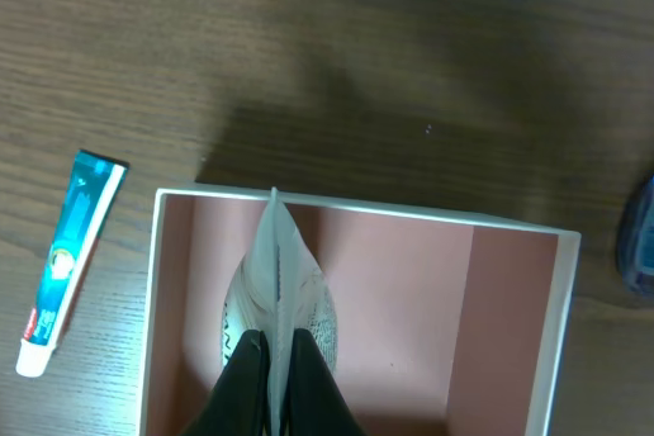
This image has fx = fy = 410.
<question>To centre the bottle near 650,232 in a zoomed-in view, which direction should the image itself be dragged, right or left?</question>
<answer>left</answer>
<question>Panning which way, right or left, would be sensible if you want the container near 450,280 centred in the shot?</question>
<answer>right</answer>
